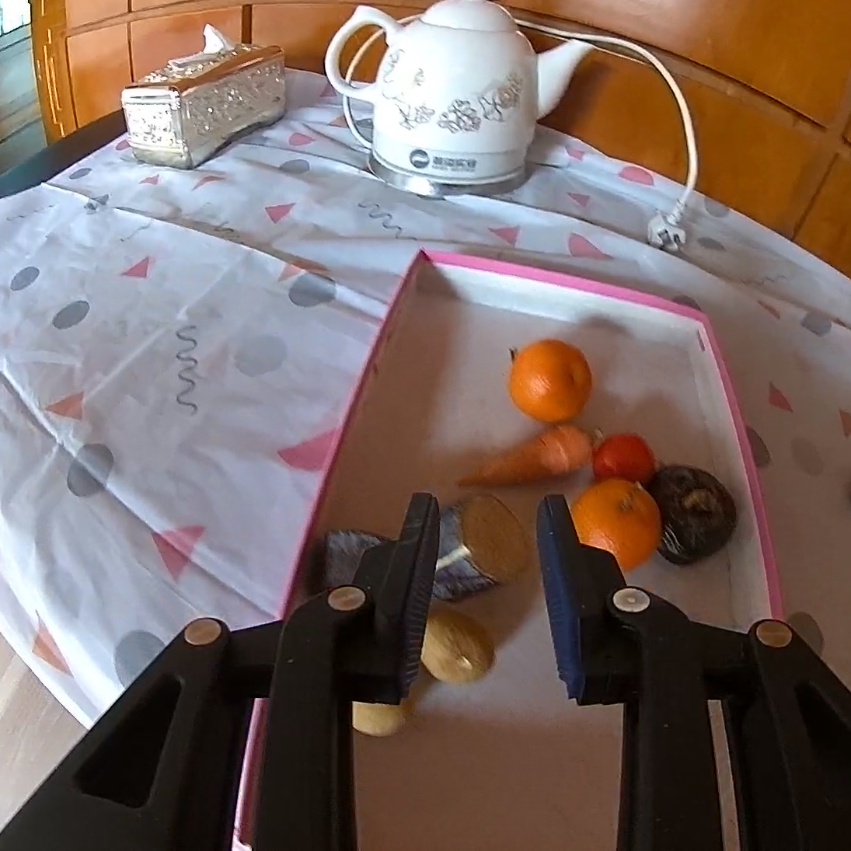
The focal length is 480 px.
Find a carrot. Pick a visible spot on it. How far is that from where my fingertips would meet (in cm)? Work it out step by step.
Where the fingertips would meet: pixel (484, 506), depth ≈ 13.1 cm
Carrot: pixel (559, 449), depth ≈ 20.6 cm
Forward = object depth − fingertip depth = 20.6 − 13.1 = 7.5 cm
Right of the fingertips ≈ 3.3 cm
Down from the fingertips ≈ -0.5 cm
Straight-line distance = √(forward² + right² + down²) = √(7.5² + 3.3² + (-0.5)²) = 8.2 cm
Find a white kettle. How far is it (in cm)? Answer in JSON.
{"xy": [460, 91], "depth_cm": 32.1}
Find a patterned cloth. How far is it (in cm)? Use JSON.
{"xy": [128, 361], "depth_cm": 22.0}
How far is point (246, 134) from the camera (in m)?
0.434
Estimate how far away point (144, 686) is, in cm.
4.6
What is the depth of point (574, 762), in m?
0.132
